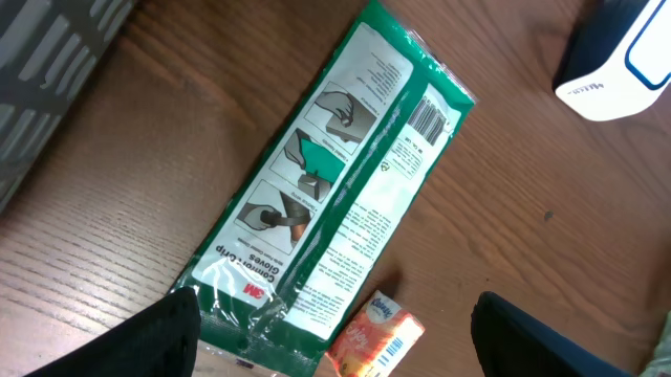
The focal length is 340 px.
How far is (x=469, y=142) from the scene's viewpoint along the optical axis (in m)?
0.345

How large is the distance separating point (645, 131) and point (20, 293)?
68.5 centimetres

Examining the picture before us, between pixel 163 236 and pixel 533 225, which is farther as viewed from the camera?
pixel 533 225

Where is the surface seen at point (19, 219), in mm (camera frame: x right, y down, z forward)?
(-201, 19, 213)

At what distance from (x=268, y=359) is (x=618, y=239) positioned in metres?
0.477

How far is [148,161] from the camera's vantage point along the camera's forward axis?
0.237 m

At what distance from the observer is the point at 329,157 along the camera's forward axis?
27.5 cm

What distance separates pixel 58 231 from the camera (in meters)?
0.221

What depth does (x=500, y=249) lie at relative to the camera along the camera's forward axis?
37.4cm

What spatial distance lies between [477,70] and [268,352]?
1.073ft

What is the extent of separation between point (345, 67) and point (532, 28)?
23.8 cm

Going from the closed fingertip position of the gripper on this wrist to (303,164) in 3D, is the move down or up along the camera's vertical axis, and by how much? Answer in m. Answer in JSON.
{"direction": "up", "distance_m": 0.052}

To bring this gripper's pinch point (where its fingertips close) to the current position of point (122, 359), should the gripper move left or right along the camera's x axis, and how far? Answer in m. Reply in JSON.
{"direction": "left", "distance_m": 0.040}

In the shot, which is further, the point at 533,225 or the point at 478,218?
the point at 533,225

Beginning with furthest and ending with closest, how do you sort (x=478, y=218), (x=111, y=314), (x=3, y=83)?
(x=478, y=218) → (x=111, y=314) → (x=3, y=83)

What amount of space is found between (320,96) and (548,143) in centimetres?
28.5

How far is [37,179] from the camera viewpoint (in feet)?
0.703

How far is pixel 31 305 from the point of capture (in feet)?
0.717

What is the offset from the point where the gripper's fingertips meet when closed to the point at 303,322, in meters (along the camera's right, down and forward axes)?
(-0.028, 0.077, 0.186)

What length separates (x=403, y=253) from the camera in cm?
32.5

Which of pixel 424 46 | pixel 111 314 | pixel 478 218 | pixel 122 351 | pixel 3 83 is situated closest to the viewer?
pixel 122 351

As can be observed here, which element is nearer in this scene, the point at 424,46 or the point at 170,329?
the point at 170,329

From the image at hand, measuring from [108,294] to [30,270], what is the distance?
4.7 cm

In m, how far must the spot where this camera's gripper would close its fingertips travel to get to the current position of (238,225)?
0.173

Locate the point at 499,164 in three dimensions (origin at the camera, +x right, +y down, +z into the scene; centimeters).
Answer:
(17.3, -2.6, 36.3)

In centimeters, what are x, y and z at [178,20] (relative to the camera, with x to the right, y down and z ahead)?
(-11.2, -11.9, 23.8)

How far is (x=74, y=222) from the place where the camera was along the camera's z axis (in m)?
0.224
